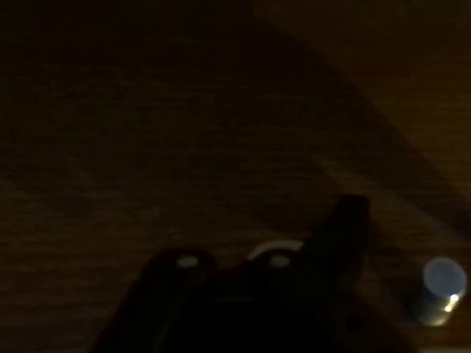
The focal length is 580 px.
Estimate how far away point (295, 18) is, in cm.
23.3
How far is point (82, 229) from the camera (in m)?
0.163
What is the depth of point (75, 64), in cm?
20.6
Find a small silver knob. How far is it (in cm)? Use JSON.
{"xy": [442, 282], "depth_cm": 14.6}
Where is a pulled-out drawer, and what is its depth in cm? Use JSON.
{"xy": [358, 55], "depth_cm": 22.2}
